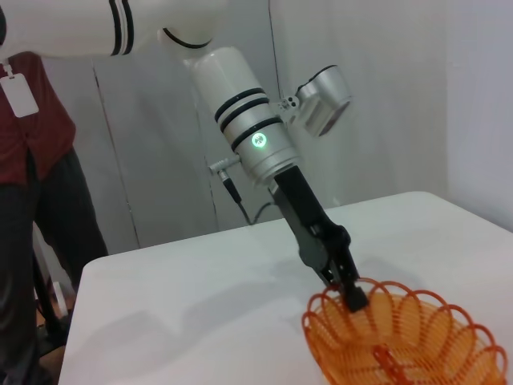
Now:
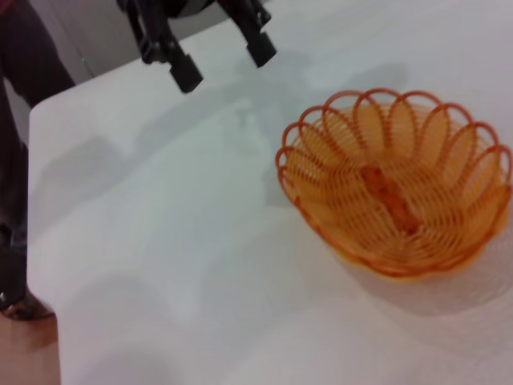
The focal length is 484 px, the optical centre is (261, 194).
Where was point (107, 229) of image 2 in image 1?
out of view
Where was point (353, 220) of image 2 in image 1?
out of view
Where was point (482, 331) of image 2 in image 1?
out of view
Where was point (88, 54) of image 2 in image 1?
[136, 212]
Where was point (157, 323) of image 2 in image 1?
out of view
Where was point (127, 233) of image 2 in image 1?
out of view
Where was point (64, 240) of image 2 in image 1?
out of view
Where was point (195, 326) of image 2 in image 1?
out of view
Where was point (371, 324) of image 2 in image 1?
out of view
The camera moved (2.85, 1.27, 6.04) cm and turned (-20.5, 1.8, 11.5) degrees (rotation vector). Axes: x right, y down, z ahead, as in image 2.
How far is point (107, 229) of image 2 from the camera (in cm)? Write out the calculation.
Same point in image 1: out of view, so can't triangulate
Depth by eye ≈ 44.9 cm
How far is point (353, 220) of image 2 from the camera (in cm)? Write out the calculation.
Same point in image 1: out of view, so can't triangulate
Depth by eye ≈ 35.2 cm
